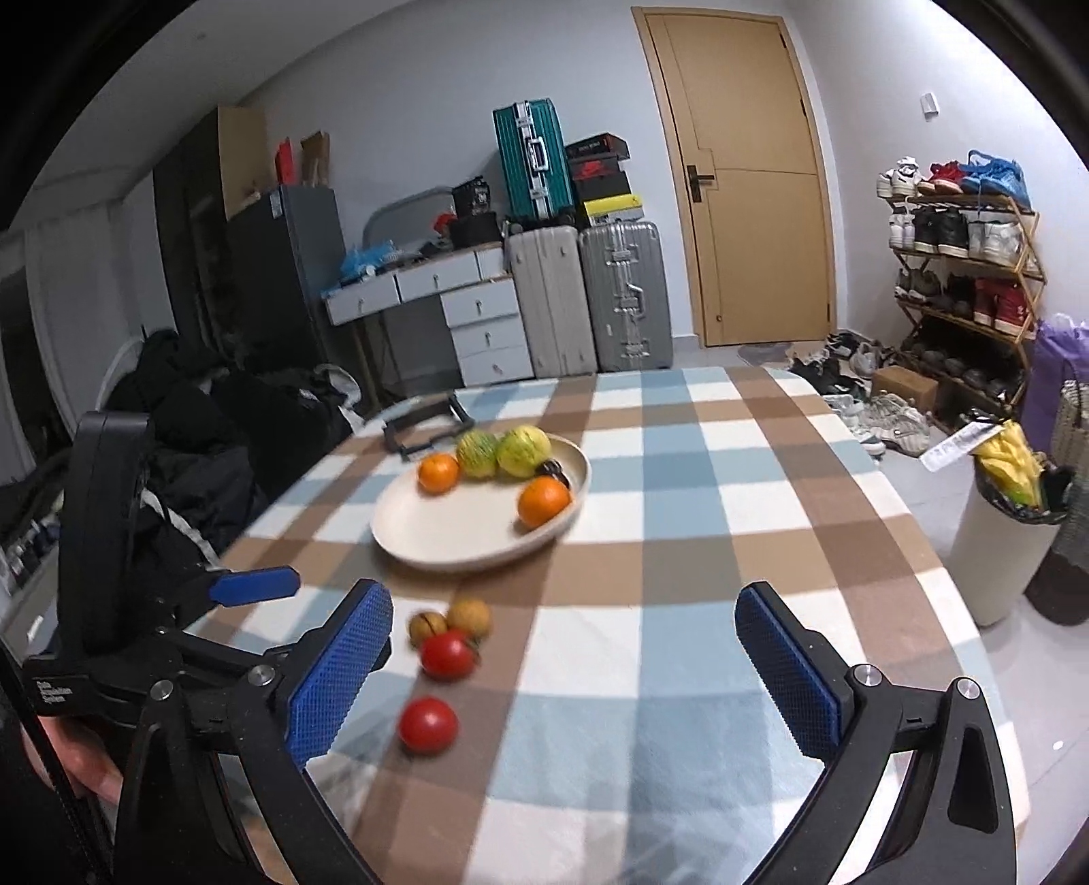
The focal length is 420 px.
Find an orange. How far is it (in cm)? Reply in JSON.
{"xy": [546, 495], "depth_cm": 30.3}
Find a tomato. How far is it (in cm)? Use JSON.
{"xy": [429, 723], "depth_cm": 16.5}
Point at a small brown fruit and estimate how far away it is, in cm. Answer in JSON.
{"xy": [425, 625], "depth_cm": 22.7}
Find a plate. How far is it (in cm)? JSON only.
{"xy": [470, 527], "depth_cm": 34.2}
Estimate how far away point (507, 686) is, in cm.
20.7
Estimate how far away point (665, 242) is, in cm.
196.7
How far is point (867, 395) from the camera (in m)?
1.23
